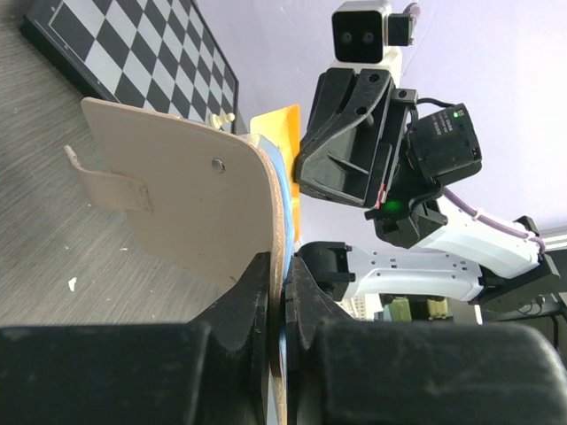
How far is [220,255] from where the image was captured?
0.605 ft

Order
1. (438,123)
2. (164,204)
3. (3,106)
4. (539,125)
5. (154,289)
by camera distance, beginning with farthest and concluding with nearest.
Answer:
(539,125)
(154,289)
(438,123)
(3,106)
(164,204)

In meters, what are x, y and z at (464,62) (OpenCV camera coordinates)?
(0.322, -0.267, 0.676)

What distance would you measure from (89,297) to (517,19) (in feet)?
2.452

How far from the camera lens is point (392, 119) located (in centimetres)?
29.6

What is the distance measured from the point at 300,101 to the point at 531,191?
51.5 cm

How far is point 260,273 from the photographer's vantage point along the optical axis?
116mm

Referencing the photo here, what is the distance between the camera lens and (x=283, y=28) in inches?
26.30

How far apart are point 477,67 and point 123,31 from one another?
23.38 inches

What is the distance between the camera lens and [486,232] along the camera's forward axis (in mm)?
451

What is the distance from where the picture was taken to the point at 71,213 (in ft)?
0.970

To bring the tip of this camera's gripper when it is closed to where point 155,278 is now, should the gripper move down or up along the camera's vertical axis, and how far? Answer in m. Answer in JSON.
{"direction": "down", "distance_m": 0.046}

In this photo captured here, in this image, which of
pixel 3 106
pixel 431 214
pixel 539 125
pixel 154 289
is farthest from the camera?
pixel 539 125

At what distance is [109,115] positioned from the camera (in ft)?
0.568

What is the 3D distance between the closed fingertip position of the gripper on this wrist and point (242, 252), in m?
0.025

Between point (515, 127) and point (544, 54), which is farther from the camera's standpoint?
point (515, 127)

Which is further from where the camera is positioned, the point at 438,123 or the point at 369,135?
the point at 438,123

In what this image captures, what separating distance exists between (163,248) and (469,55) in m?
0.673

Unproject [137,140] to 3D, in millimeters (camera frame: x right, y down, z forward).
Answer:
(-66, -33, 172)

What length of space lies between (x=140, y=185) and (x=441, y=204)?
34.5 centimetres

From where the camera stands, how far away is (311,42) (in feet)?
2.220

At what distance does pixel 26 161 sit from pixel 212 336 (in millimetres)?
292

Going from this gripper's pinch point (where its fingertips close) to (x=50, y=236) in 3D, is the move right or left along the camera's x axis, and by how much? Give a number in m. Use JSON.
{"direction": "left", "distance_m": 0.165}

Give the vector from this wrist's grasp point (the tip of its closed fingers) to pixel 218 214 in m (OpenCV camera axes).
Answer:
(-0.025, -0.018, 0.017)

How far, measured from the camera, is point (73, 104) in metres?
0.322

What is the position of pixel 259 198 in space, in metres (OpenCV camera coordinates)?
(-0.009, -0.005, 0.142)
